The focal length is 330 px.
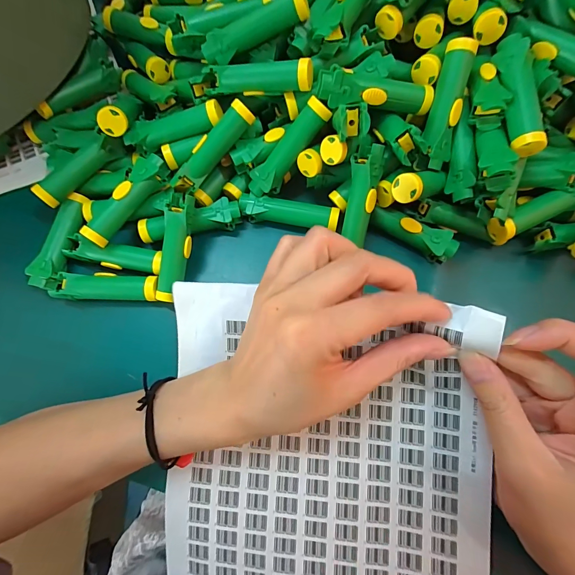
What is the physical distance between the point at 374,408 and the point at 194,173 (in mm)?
215

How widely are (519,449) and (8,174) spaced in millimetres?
433

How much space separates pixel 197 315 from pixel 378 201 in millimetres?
161

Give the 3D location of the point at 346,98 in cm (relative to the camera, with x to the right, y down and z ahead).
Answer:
(4.0, -12.9, 22.6)

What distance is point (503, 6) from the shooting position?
0.222 m

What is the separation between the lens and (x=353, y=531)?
8.48 inches

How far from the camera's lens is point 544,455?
16.4 centimetres

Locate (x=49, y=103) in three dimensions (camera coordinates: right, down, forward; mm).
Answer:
(-199, -154, 275)

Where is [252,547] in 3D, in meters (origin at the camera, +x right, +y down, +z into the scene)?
(-0.024, 0.176, 0.223)

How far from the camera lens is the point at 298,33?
235 mm

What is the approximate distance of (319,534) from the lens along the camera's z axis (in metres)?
0.217

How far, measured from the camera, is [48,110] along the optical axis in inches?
10.93

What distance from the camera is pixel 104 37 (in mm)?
315

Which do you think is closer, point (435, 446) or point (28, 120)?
point (435, 446)

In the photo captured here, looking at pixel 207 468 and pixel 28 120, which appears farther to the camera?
pixel 28 120

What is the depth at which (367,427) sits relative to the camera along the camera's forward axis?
22.0 cm

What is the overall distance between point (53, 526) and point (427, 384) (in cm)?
57.3

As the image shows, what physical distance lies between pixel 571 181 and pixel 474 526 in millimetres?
241

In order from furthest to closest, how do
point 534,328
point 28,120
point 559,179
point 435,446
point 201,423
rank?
point 28,120 > point 559,179 > point 435,446 > point 201,423 > point 534,328

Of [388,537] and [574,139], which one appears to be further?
[574,139]

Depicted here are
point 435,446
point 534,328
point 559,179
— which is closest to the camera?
point 534,328

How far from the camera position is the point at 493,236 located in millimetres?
249

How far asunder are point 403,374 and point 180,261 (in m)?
0.179
